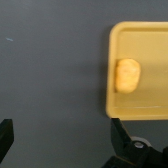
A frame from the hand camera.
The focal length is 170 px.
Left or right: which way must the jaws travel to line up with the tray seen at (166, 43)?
Right
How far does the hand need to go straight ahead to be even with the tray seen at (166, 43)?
~27.7 cm
